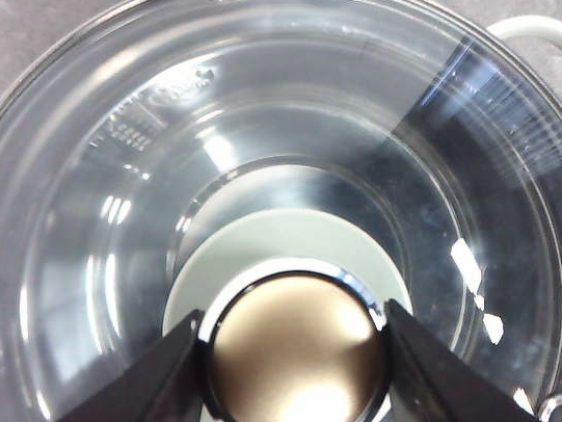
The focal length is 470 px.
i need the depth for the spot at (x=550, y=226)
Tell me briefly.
The camera is 184 millimetres from the spot at (x=550, y=226).
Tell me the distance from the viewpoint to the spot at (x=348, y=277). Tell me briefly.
About 112 millimetres.
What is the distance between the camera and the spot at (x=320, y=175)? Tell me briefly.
Its depth is about 273 millimetres.
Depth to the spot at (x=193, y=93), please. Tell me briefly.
The depth is 205 millimetres.
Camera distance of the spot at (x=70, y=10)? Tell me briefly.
Looks like 310 millimetres.
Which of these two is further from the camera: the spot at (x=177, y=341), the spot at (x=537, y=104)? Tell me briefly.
The spot at (x=537, y=104) is the farther one.
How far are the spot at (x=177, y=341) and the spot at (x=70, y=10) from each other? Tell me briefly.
Looks like 283 millimetres.
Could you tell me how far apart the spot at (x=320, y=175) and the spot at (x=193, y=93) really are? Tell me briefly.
Around 96 millimetres, point to point.
